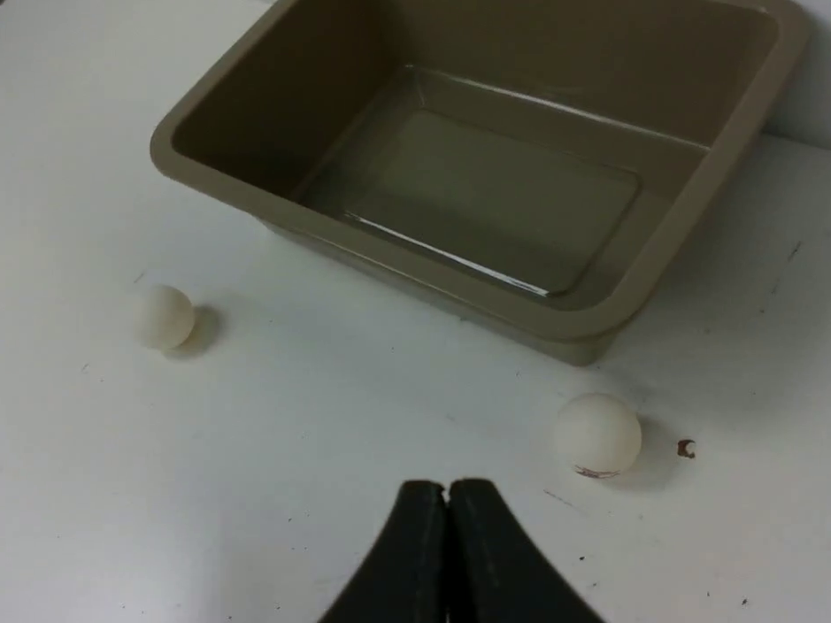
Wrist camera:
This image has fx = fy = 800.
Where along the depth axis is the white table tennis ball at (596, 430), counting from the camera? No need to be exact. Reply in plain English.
Close to 14 in.
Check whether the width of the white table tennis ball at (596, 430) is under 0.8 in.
No.
